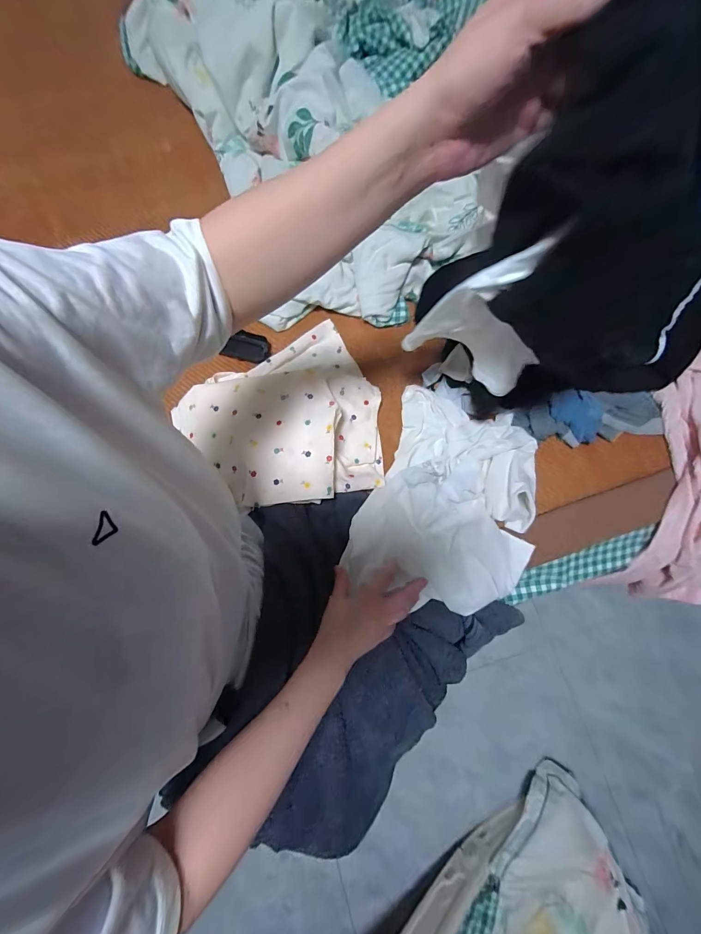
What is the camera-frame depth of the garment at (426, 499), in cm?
56.5
